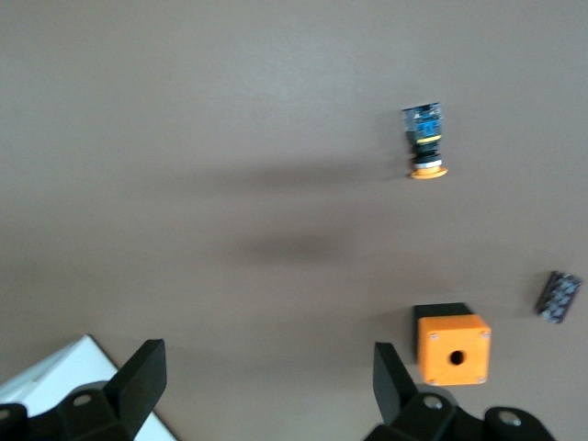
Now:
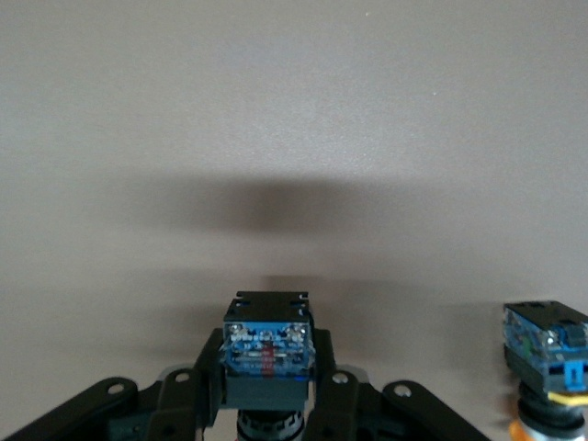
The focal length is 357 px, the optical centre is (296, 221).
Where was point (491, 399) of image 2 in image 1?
[402, 161]
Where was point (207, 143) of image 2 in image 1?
[245, 46]
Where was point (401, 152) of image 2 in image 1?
[340, 36]
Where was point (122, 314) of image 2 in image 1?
[214, 142]
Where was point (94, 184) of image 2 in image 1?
[193, 75]
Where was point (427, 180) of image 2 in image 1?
[354, 49]
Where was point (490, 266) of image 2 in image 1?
[392, 90]
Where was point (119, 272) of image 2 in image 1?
[211, 119]
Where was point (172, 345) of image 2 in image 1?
[241, 154]
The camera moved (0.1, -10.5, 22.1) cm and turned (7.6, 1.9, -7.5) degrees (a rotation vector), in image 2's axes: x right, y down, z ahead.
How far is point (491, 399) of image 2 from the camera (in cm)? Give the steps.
Match in image 1: (402, 161)
Lens distortion: small
Corrected for the turn = (402, 161) rotated by (-7.6, -1.9, 7.5) degrees = (392, 222)
Shift in y = 222 - 399 = -177 px
Pixels from centre = 222 - 221 = 1 px
Depth = (focal length * move down - pixels from centre * move ahead) / shift = (357 * (-10.5) - 1 * 22.1) / (-177) = (-3748.5 - 22.1) / (-177) = -3770.6 / (-177) = 21.3 cm
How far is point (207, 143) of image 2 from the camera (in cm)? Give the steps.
Match in image 1: (245, 46)
Lens distortion: small
Corrected for the turn = (245, 46) rotated by (-7.6, -1.9, 7.5) degrees = (255, 95)
Shift in x = 255 - 207 = 48 px
Pixels from centre = 255 - 296 = -41 px
Depth = (focal length * move right - pixels from centre * move ahead) / shift = (357 * 0.1 - (-41) * 22.1) / 48 = (35.7 - (-906.1)) / 48 = 941.8 / 48 = 19.6 cm
